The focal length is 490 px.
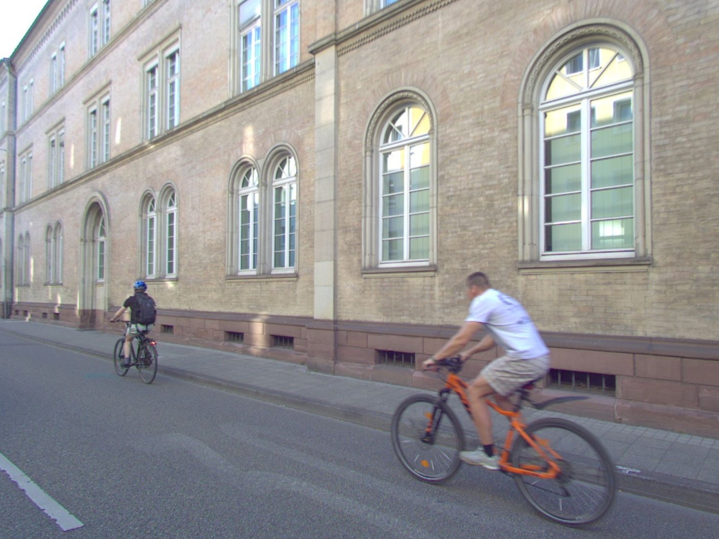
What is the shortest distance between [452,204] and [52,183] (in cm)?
2297

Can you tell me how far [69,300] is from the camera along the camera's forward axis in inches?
808

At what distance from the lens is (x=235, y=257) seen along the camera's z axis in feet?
39.4

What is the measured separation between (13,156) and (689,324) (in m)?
32.9

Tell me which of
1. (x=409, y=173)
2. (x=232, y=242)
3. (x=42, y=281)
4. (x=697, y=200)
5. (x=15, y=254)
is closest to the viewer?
(x=697, y=200)

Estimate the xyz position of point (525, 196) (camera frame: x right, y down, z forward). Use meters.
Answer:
(2.17, -0.93, 6.46)

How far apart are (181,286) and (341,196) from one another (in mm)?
6837

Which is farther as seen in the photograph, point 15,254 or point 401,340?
point 15,254

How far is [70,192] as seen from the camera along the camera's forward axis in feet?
68.5

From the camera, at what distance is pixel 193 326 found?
12965mm

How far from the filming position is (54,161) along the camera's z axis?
2244cm

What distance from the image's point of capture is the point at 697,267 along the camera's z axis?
16.8 ft

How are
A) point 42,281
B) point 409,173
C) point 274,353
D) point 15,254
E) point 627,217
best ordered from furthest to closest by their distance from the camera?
point 15,254 → point 42,281 → point 274,353 → point 409,173 → point 627,217

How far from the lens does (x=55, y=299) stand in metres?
21.9

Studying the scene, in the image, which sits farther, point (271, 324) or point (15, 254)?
point (15, 254)

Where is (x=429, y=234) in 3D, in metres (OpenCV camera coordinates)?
(1.18, -0.58, 8.38)

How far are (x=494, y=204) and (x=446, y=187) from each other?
841 mm

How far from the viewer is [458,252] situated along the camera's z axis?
7.13m

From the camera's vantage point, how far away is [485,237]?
6.81m

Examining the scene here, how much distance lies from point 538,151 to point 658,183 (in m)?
1.54

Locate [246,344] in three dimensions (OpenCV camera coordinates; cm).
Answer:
(-255, 164, 1117)

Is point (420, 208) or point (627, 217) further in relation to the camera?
point (420, 208)

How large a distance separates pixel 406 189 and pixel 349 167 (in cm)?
125
